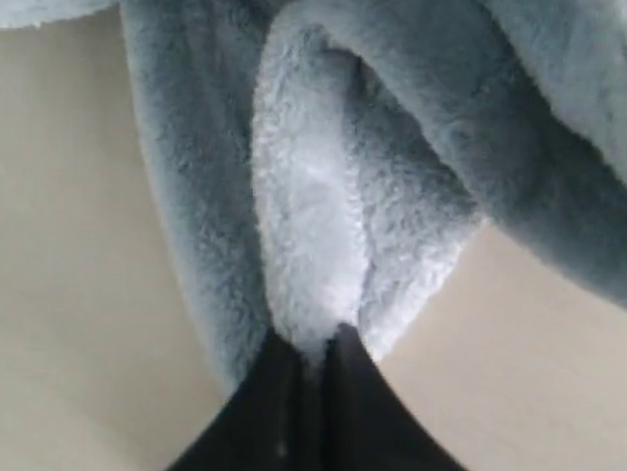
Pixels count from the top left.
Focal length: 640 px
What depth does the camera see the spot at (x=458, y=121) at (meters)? About 0.106 meters.
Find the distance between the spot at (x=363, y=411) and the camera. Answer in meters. Estimated at 0.087 meters.
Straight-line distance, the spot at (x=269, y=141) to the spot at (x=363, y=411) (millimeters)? Roughly 48 millimeters in a straight line.
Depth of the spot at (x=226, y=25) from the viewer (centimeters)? Its depth is about 13.1 centimeters.
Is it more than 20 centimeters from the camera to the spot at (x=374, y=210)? No.
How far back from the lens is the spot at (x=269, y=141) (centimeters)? Looks like 11.0 centimeters.
